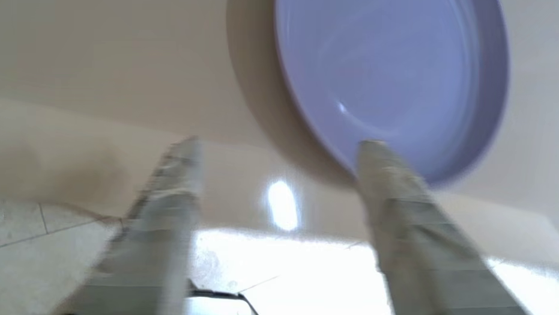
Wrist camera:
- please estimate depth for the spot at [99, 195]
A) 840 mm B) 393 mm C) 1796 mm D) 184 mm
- D)
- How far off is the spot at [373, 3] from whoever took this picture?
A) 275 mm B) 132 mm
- A)
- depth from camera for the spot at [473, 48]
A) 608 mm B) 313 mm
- B)
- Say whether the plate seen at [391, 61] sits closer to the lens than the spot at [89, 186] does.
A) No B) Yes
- A)
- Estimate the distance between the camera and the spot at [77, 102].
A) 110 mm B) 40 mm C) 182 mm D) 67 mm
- C)
